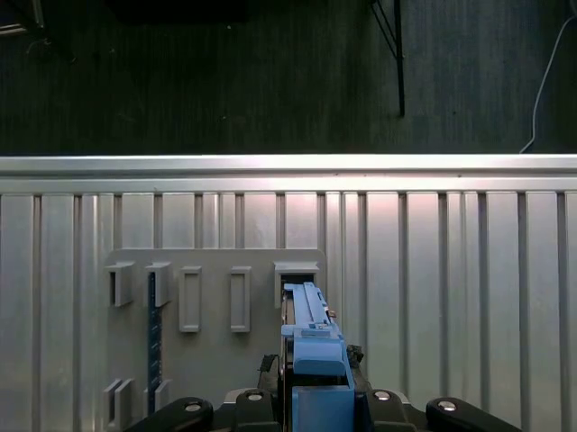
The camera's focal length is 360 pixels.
depth to the disk near (x=311, y=338): 142 mm
the spot at pixel (x=350, y=123) depth value: 1171 mm
the spot at pixel (x=471, y=127) z-depth: 1178 mm
